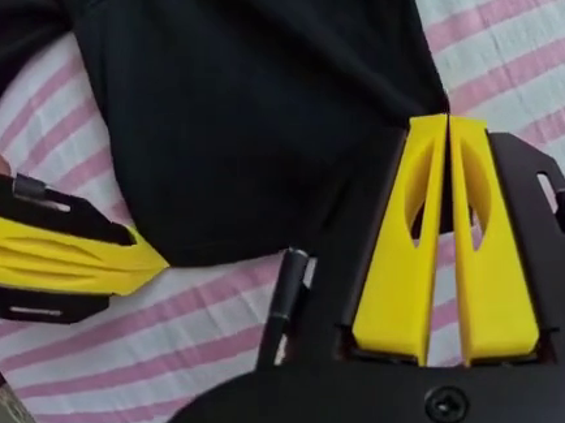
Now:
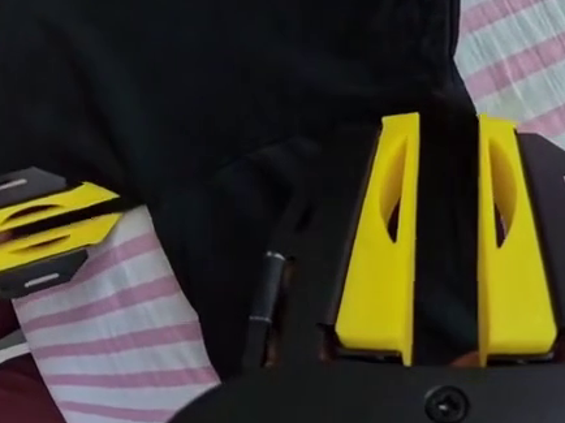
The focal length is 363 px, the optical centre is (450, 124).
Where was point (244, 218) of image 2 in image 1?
[165, 4]
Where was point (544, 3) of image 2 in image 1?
out of view
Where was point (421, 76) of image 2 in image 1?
out of view
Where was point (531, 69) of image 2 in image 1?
out of view
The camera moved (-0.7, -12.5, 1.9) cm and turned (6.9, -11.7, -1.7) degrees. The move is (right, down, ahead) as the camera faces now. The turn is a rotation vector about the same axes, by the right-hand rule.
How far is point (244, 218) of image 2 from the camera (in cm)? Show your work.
Match in image 1: (165, 4)
Lens distortion: too large to triangulate
Depth ≈ 22.2 cm
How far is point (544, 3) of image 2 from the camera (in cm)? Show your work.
Match in image 1: out of view, so can't triangulate
Depth ≈ 22.6 cm
